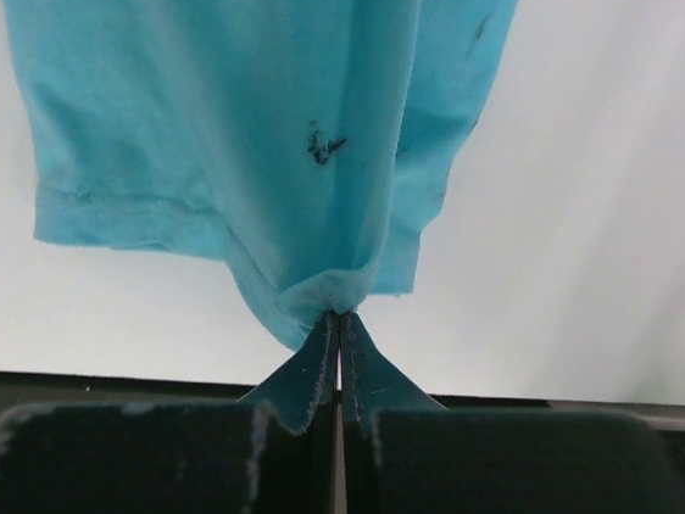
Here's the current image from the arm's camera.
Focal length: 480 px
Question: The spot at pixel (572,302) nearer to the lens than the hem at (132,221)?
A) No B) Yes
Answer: A

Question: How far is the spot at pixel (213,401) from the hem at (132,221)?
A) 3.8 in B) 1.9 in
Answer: A

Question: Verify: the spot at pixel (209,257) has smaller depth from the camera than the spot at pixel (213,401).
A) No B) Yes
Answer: B

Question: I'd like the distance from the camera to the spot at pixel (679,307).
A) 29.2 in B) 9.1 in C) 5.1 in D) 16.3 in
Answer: B

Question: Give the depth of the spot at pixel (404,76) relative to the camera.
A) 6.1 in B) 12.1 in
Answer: A

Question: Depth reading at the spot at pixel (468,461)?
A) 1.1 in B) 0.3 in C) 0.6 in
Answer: A

